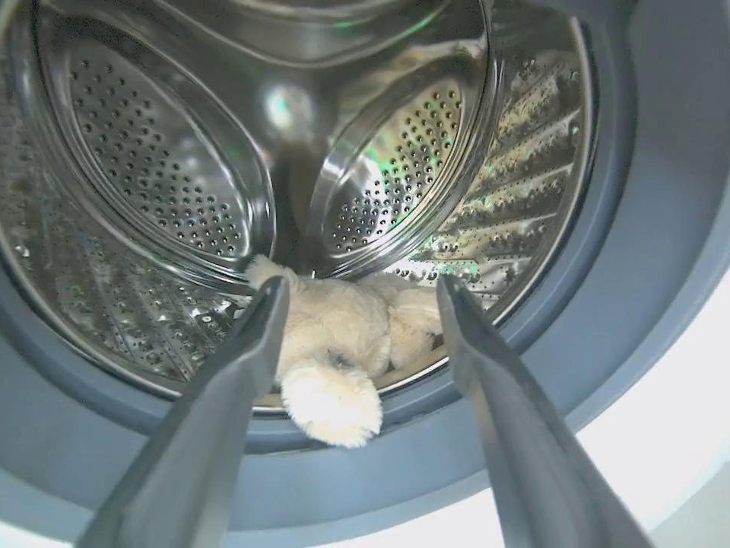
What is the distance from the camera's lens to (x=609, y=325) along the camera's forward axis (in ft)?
0.70

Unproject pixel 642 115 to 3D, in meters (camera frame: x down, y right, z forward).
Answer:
(-0.076, 0.132, 0.170)

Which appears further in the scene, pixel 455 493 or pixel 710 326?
pixel 455 493

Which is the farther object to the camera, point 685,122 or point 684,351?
point 684,351

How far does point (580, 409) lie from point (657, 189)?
12.9 cm

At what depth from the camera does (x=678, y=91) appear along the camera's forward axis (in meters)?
0.14

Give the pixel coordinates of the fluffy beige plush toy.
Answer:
[343, 342]

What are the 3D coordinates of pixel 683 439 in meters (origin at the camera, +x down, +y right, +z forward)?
(0.111, 0.212, 0.239)

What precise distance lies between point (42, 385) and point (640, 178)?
29.8 centimetres

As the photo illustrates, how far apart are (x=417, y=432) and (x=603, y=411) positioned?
11.7cm

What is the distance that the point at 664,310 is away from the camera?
0.18 meters

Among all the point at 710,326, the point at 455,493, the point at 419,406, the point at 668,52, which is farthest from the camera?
the point at 419,406

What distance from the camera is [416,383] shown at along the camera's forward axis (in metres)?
0.30

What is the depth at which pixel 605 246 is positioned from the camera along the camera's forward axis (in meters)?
0.22

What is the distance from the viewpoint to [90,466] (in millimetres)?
159

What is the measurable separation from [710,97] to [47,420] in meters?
0.29

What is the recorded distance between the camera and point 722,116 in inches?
5.16

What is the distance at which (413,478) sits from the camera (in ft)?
0.77
